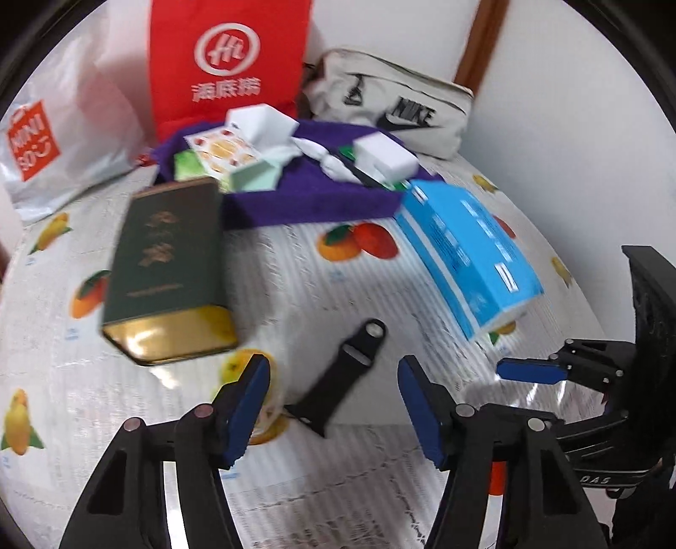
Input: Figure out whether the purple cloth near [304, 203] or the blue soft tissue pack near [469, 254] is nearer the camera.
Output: the blue soft tissue pack
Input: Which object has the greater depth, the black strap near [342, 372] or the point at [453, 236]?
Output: the point at [453, 236]
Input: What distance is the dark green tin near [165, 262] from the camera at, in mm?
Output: 120 millimetres
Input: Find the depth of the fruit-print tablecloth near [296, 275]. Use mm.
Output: 211 millimetres
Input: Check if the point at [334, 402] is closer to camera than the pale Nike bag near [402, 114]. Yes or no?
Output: yes
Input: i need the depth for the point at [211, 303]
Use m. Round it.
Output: 0.12 metres
